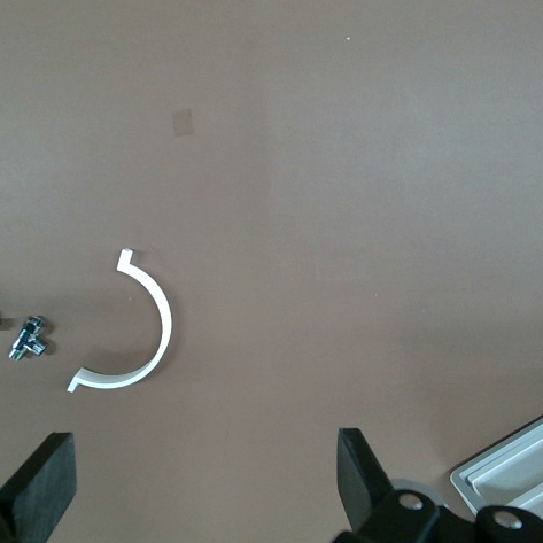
Prompt: Is the white curved clip at (91,379) rightward of where the gripper currently is? Answer in JSON.
Response: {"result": false}

Prompt: how much further does the gripper need to advance to be level with the white curved clip at (91,379)
I need it in centimetres. Answer in JSON.
Response: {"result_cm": 38.6}

